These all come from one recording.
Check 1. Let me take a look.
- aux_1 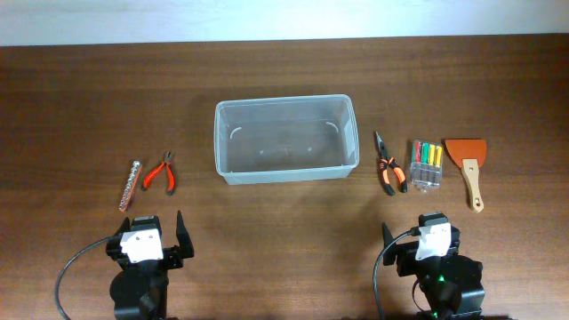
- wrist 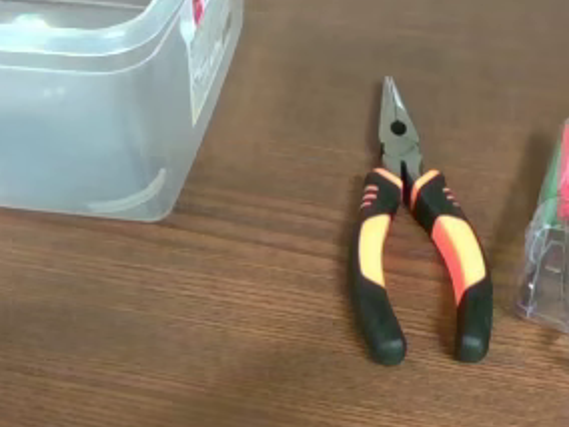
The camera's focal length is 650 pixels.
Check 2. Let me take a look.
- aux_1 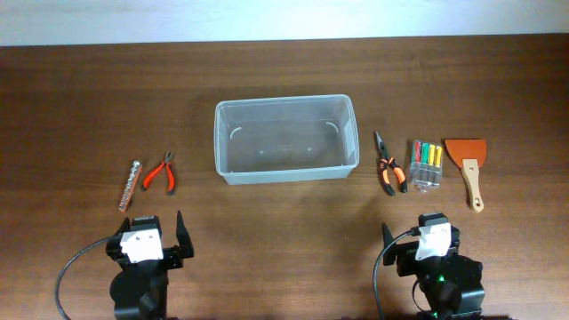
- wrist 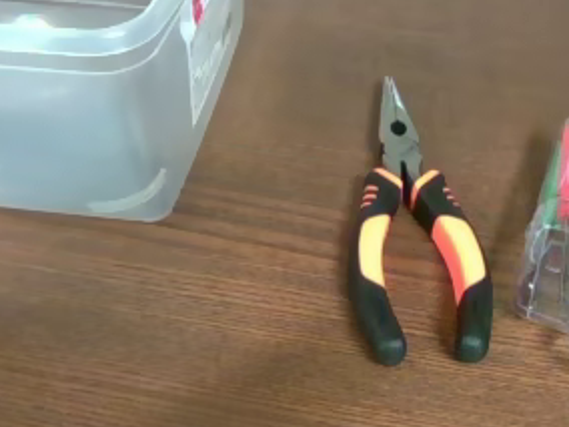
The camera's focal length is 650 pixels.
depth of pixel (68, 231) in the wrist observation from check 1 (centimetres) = 29
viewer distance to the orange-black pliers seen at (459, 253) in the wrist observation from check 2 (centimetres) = 25
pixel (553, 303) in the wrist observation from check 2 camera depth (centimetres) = 25
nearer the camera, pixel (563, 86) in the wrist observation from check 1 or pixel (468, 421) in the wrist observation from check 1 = pixel (468, 421) in the wrist observation from check 1
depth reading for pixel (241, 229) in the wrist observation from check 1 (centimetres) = 28
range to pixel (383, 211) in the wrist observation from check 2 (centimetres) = 27
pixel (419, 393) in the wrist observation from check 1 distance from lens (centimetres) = 23
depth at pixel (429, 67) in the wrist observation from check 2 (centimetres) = 36
